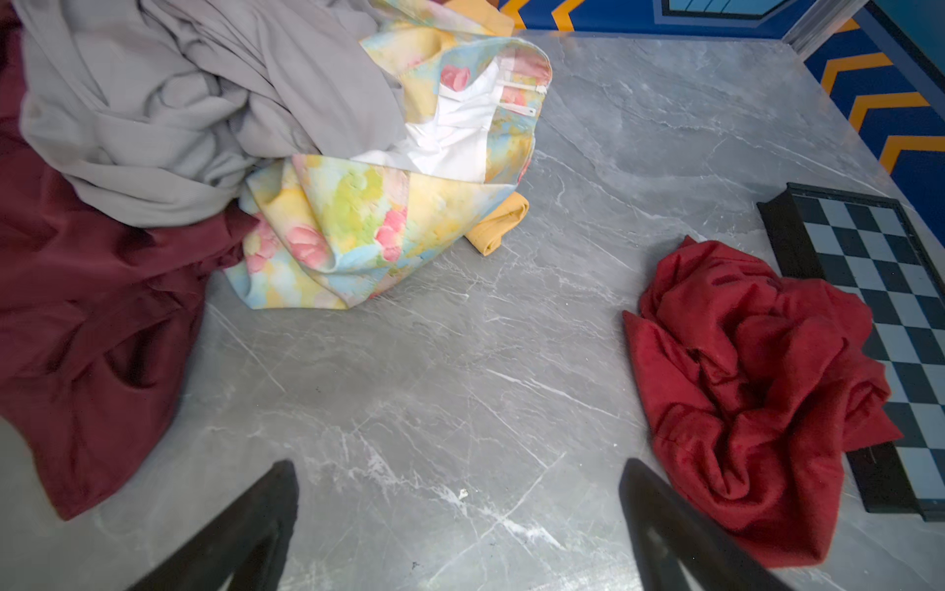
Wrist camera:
> Relative to my fingertips, how far to the side is the maroon cloth at pixel (763, 390)? Report lengths in inches. Use a full sentence.
The side offset from the fingertips to the maroon cloth at pixel (763, 390) works out to 9.7 in to the right.
